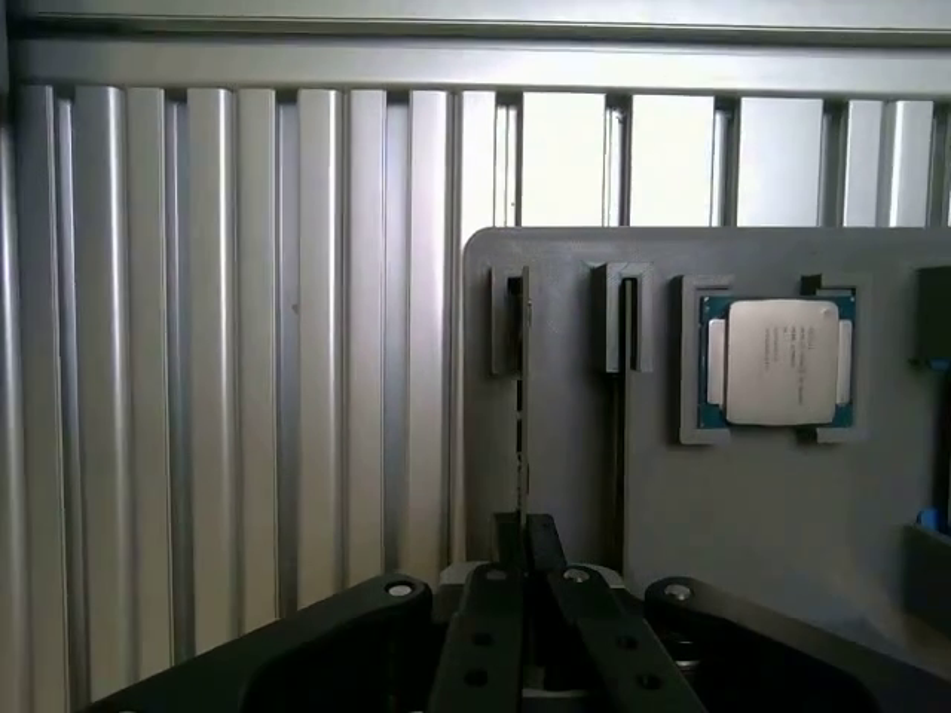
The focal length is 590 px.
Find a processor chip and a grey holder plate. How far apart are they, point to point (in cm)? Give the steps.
Processor chip: pixel (774, 363), depth ≈ 19.5 cm
Grey holder plate: pixel (581, 444), depth ≈ 21.0 cm
Offset across the image ≈ 6.9 cm
Depth offset = 21.0 - 19.5 = 1.5 cm
Distance = √(offset across the image² + depth offset²) = √(6.9² + 1.5²) = 7.1 cm
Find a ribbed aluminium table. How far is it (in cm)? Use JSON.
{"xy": [223, 372], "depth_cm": 21.5}
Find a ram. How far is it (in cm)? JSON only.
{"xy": [520, 400], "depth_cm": 20.9}
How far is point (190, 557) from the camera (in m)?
0.22
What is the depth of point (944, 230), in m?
0.21
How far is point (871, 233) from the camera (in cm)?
20.7
